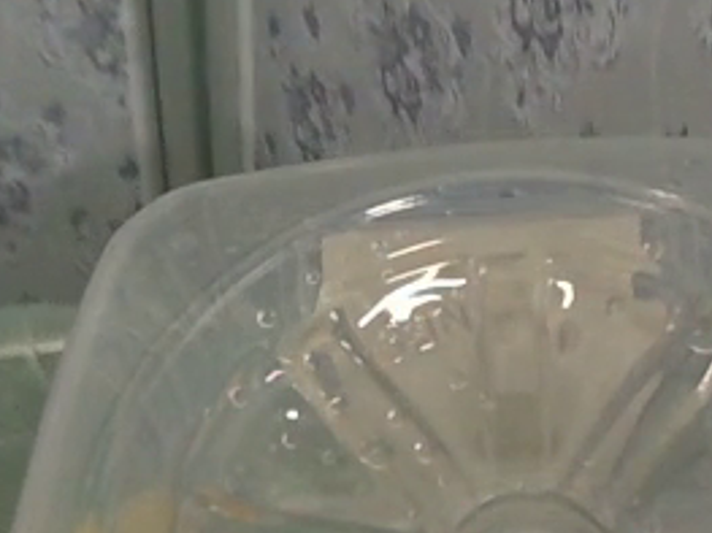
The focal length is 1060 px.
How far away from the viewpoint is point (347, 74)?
1.306ft

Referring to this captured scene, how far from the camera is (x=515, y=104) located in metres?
0.314

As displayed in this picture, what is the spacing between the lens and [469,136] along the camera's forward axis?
34.2 cm

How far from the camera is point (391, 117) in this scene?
0.382m

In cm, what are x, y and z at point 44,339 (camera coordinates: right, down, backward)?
(-7.6, 1.7, -28.1)

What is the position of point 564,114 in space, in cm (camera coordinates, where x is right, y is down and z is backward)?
(5.9, -4.3, -29.5)

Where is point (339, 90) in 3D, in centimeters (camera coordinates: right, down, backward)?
(-0.6, -6.8, -40.9)

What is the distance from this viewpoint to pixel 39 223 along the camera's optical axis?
0.521 metres

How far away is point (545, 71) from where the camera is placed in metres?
0.295

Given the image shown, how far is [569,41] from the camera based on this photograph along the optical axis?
0.918ft

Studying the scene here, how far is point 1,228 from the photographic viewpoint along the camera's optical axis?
1.677 feet

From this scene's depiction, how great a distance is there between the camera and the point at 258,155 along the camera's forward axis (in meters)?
0.503
